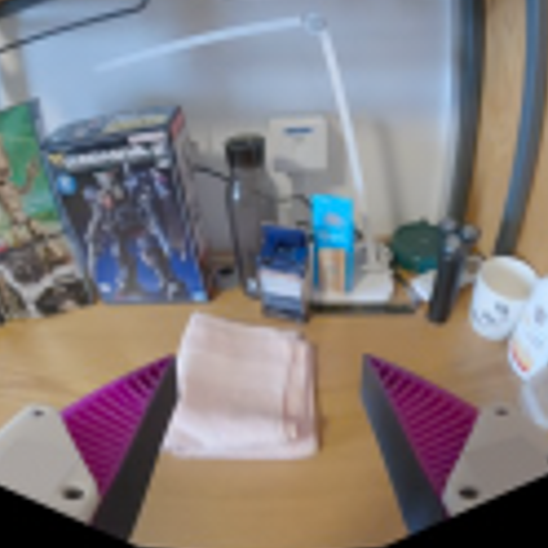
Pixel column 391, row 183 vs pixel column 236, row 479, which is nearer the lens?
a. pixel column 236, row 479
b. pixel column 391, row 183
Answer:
a.
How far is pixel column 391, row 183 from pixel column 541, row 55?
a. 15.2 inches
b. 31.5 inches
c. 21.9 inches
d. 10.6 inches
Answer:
a.
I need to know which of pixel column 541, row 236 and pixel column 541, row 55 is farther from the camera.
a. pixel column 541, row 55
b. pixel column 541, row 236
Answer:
b.
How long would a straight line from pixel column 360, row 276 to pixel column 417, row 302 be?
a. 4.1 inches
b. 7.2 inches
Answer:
a.
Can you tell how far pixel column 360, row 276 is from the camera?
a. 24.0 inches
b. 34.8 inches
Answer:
a.
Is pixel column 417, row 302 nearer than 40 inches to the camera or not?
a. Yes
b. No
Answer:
a.
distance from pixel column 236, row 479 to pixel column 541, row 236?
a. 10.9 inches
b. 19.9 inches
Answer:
b.
